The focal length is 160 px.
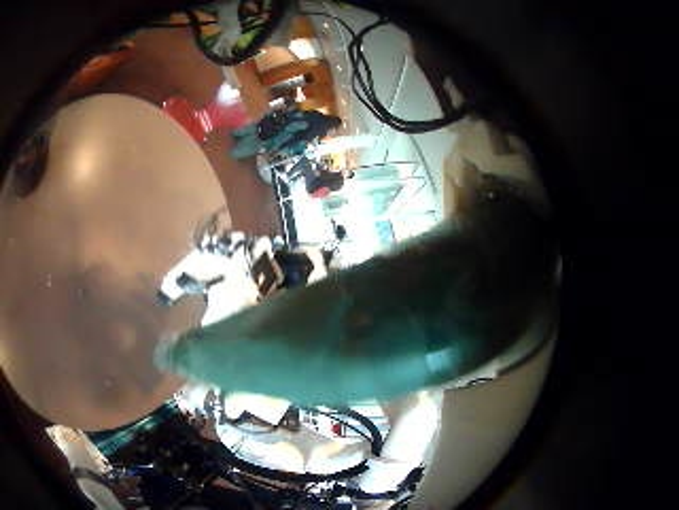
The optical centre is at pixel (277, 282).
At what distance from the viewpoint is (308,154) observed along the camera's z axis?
2.23 meters

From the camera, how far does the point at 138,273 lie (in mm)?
294

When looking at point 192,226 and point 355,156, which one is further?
point 355,156

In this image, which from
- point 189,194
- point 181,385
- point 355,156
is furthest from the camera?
point 355,156

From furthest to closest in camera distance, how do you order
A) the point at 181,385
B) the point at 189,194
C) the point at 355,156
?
the point at 355,156
the point at 189,194
the point at 181,385

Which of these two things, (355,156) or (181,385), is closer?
(181,385)

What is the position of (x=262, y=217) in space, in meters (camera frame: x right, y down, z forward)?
(-0.229, -0.997, 2.327)

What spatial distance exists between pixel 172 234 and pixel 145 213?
0.10 m

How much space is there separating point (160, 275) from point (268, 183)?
297.8cm

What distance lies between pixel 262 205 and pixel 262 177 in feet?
2.09

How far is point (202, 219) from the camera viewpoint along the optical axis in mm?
476

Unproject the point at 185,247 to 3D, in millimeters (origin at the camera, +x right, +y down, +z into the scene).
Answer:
(-265, -102, 416)

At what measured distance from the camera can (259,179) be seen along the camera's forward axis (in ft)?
7.86

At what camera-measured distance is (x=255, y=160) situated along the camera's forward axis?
2.33m

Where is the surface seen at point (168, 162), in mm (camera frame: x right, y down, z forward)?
(-330, -367, 346)

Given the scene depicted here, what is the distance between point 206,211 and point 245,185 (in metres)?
1.87

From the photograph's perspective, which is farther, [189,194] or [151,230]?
[189,194]

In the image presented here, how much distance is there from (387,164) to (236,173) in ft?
10.60

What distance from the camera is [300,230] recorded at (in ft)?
10.36

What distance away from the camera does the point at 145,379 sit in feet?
0.85

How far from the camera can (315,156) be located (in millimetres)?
2249

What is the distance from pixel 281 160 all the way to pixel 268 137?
1.01 metres

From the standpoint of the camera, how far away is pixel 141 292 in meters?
0.29
